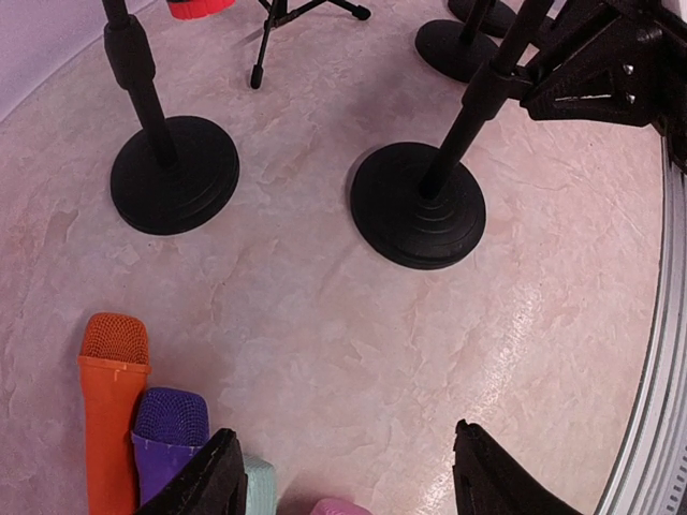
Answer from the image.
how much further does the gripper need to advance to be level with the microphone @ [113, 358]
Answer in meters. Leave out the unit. 0.080
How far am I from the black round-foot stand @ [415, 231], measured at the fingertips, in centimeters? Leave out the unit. 20.5
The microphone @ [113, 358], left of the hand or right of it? left
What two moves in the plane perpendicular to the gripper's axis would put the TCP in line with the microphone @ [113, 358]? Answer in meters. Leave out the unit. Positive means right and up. -0.134, -0.047
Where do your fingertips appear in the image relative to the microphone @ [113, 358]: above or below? below
